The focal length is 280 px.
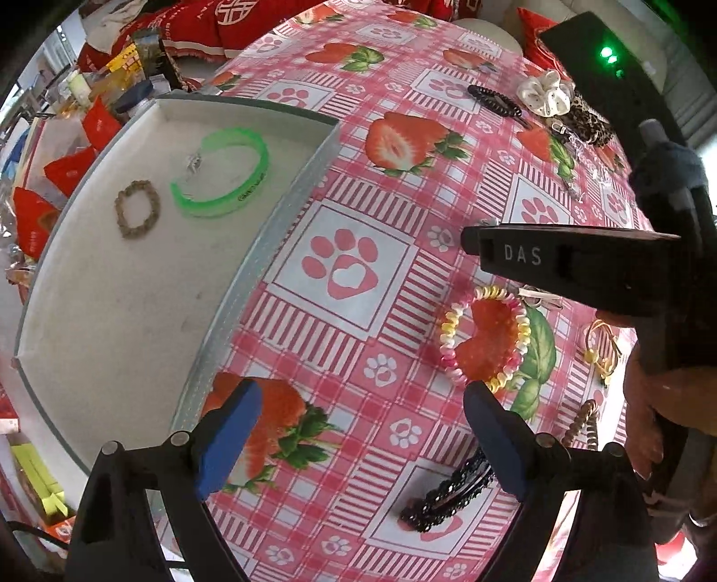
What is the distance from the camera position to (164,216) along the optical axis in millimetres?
158

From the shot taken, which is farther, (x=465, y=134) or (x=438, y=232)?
(x=465, y=134)

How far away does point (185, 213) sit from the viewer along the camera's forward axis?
0.525ft

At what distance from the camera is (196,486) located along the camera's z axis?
0.052 metres

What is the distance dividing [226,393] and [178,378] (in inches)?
1.31

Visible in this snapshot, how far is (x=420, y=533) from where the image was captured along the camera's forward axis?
13.6 centimetres

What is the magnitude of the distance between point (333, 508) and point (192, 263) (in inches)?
7.04

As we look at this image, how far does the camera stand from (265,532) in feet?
0.418

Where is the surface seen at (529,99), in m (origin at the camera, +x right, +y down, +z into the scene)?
(0.209, -0.257, 0.223)

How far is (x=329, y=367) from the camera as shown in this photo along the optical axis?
15.4 cm

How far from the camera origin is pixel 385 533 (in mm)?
135

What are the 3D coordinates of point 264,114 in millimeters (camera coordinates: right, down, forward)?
(-73, -145, 163)

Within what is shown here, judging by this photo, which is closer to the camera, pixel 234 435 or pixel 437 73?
pixel 234 435

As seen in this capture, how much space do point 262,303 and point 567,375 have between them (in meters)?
0.226

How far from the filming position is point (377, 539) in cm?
13.3

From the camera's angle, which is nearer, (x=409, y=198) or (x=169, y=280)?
(x=169, y=280)

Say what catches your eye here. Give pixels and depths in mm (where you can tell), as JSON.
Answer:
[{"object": "green bangle", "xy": [224, 174]}, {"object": "black hair clip", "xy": [448, 493], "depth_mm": 136}, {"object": "pastel coil bracelet", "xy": [486, 335]}, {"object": "brown beaded bracelet", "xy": [137, 208]}, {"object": "grey tray", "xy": [251, 286], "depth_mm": 146}]

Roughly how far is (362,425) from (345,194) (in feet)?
0.491
